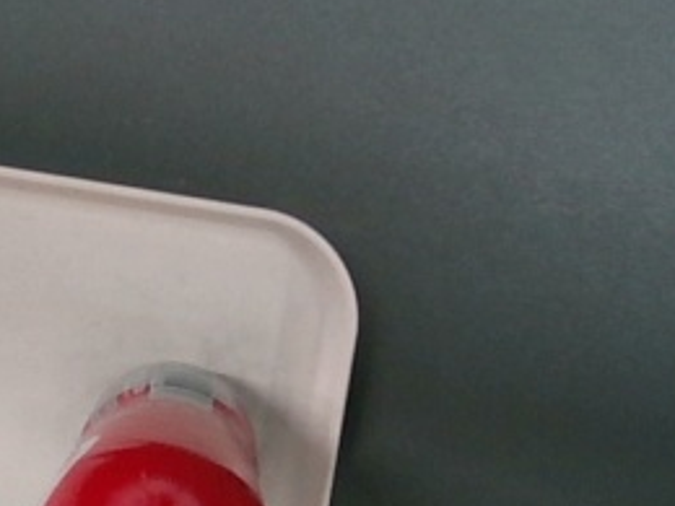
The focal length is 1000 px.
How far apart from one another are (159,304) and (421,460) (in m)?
0.098

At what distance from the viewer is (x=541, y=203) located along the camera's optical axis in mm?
340

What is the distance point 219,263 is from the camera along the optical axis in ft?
1.066

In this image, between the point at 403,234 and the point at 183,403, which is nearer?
the point at 183,403

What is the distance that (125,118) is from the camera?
32.6 centimetres

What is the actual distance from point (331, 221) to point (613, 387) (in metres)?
0.105

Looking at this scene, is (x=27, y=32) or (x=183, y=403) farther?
(x=27, y=32)

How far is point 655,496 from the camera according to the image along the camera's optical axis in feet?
1.107

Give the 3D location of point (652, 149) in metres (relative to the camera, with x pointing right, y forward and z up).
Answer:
(0.101, 0.346, 0.034)

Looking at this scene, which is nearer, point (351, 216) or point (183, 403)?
point (183, 403)

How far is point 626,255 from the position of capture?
342 millimetres

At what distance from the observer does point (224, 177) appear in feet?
1.077

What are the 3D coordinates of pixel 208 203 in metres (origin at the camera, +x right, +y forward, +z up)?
(-0.042, 0.322, 0.016)

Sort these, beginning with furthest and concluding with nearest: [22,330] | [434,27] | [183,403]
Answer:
[434,27] > [22,330] > [183,403]

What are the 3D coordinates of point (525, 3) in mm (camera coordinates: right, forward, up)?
(60, 344, 82)

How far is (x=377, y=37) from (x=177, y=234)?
0.093 metres

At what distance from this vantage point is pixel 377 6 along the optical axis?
33.8 centimetres

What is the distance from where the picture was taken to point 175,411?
22.0cm

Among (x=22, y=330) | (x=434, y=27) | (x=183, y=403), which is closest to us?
(x=183, y=403)

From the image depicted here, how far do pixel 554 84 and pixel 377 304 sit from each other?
0.305 ft

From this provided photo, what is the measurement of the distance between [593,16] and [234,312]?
6.02 inches

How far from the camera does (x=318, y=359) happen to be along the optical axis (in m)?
0.326

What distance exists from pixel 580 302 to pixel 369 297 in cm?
6.8
